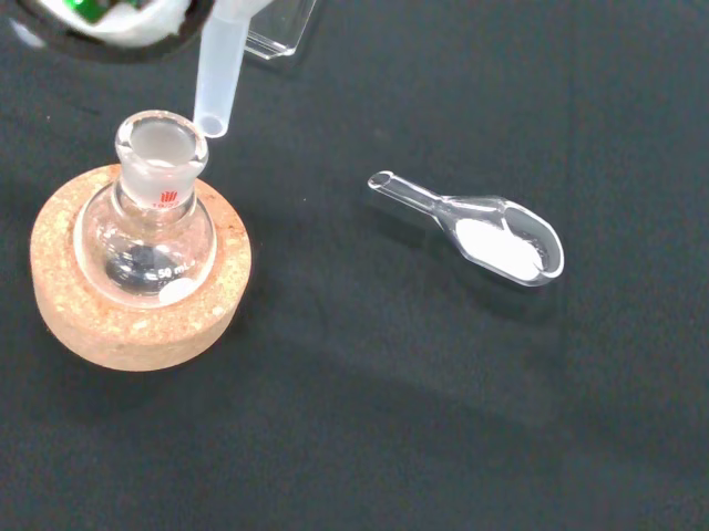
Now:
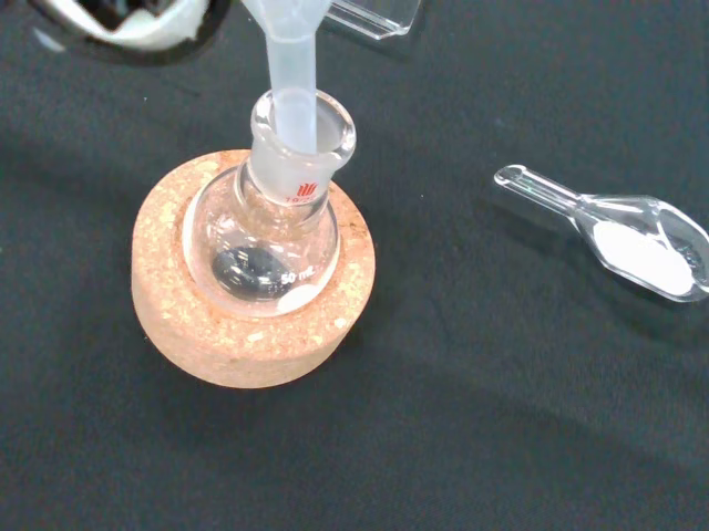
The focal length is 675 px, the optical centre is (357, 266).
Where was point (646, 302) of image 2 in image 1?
[501, 287]
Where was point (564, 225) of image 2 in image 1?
[430, 222]
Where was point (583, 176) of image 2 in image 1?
[450, 180]
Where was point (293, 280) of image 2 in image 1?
[169, 274]
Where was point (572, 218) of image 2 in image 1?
[435, 217]
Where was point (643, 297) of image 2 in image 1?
[498, 283]
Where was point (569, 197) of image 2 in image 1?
[432, 198]
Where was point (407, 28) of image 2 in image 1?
[292, 49]
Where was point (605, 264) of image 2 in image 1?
[465, 256]
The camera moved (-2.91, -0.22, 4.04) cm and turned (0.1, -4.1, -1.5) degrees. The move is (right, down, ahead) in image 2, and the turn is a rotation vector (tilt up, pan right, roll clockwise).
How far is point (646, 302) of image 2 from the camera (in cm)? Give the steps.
Match in image 1: (501, 287)
Lens distortion: small
Corrected for the turn = (501, 287) rotated by (-0.1, 4.1, 1.5) degrees = (552, 293)
Disparity in x = 552 - 646 = -94 px
Pixels from centre = 552 - 357 = 195 px
Depth = (focal length * move right - pixels from centre * move ahead) / disparity = (675 * (-2.91) - 195 * 4.04) / (-94) = (-1964.25 - 787.8) / (-94) = -2752.05 / (-94) = 29.3 cm
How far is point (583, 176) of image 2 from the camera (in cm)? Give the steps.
Match in image 1: (450, 180)
Lens distortion: small
Corrected for the turn = (450, 180) rotated by (-0.1, 4.1, 1.5) degrees = (502, 183)
Disparity in x = 502 - 583 = -81 px
Pixels from centre = 502 - 357 = 145 px
Depth = (focal length * move right - pixels from centre * move ahead) / disparity = (675 * (-2.91) - 145 * 4.04) / (-81) = (-1964.25 - 585.8) / (-81) = -2550.05 / (-81) = 31.5 cm
